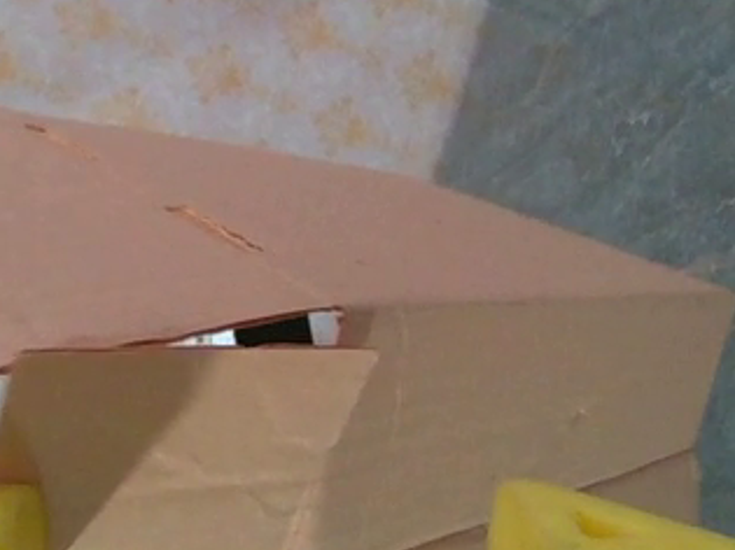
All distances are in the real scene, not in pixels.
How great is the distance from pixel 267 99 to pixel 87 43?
16.7 centimetres

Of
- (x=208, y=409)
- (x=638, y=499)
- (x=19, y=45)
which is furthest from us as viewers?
(x=19, y=45)

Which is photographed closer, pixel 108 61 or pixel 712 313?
pixel 712 313

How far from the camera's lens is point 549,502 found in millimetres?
89

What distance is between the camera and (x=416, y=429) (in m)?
0.145

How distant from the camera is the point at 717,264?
455 millimetres

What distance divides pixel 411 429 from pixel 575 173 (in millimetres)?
487

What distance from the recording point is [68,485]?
3.87 inches

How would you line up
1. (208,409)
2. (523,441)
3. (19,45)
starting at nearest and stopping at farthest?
(208,409), (523,441), (19,45)

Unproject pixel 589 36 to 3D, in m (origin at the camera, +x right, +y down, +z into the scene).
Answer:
(0.156, -0.170, 0.652)

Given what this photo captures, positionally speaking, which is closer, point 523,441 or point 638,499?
point 523,441

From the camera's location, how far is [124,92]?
76.8cm

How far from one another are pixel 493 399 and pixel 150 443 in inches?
2.76

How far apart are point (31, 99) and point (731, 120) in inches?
21.32

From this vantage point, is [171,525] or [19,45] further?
[19,45]

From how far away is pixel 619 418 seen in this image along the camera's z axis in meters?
0.192

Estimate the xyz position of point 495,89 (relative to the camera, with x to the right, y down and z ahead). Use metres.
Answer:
(0.107, -0.157, 0.772)

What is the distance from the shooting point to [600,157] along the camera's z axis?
0.585 meters

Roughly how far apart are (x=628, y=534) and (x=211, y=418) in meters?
0.050

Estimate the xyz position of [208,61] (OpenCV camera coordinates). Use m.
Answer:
(-0.142, -0.191, 0.792)

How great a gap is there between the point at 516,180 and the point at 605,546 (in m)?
0.617

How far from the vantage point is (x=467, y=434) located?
15.6 cm

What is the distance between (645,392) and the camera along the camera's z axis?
0.198 metres
